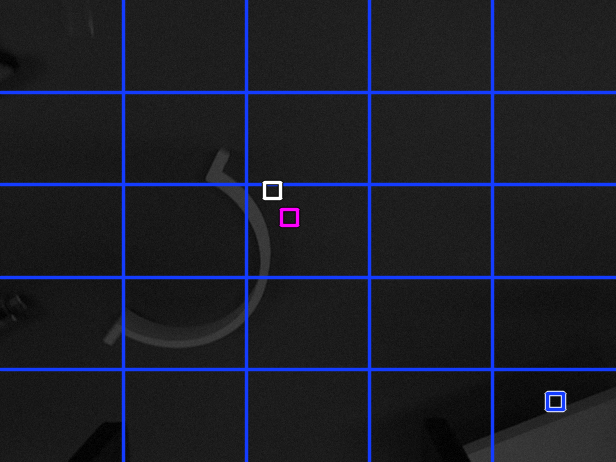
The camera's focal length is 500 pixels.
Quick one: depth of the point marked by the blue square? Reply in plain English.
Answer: Approximately 47.7 cm.
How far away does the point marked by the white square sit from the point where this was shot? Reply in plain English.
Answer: Somewhere near 41.4 cm.
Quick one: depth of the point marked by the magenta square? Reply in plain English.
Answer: 42.0 cm.
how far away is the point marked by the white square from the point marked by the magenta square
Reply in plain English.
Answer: About 2.7 cm apart.
